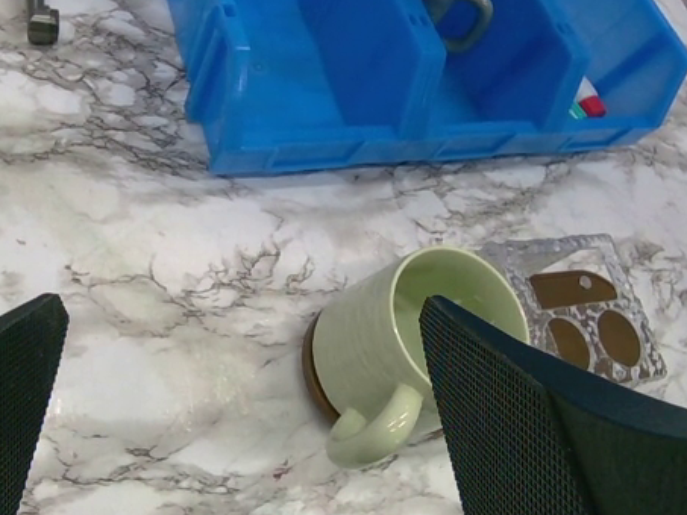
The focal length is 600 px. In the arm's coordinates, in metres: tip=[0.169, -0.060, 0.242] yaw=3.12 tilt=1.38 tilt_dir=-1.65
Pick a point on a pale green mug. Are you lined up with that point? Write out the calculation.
Pale green mug: pixel (370, 358)
Where the gripper would land if lowered vertically: (127, 449)
Gap right in the picture ≈ 0.114 m
Gap up in the picture ≈ 0.040 m
Picture right, in the arm's axes = (cos(yaw), sin(yaw)) = (cos(3.12), sin(3.12)) = (-1.000, 0.022)
Picture up, in the arm's axes = (-sin(yaw), cos(yaw)) = (-0.022, -1.000)
Move = gap right × picture right + gap up × picture up = 0.114 × (-1.000, 0.022) + 0.040 × (-0.022, -1.000) = (-0.115, -0.037) m
Goal = tip + move = (0.169, -0.060) + (-0.115, -0.037) = (0.054, -0.097) m
Length of the move = √((-0.115)² + (-0.037)²) = 0.121 m
Lined up (within 0.02 m)? 0.121 ≥ 0.02, so no
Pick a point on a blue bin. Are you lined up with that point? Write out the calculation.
Blue bin: pixel (319, 65)
Where the gripper would land if lowered vertically: (127, 449)
Gap right in the picture ≈ 0.130 m
Gap up in the picture ≈ 0.331 m
Picture right, in the arm's axes = (cos(yaw), sin(yaw)) = (cos(3.12), sin(3.12)) = (-1.000, 0.022)
Picture up, in the arm's axes = (-sin(yaw), cos(yaw)) = (-0.022, -1.000)
Move = gap right × picture right + gap up × picture up = 0.130 × (-1.000, 0.022) + 0.331 × (-0.022, -1.000) = (-0.137, -0.328) m
Goal = tip + move = (0.169, -0.060) + (-0.137, -0.328) = (0.032, -0.388) m
Length of the move = √((-0.137)² + (-0.328)²) = 0.355 m
Lined up (within 0.02 m)? 0.355 ≥ 0.02, so no
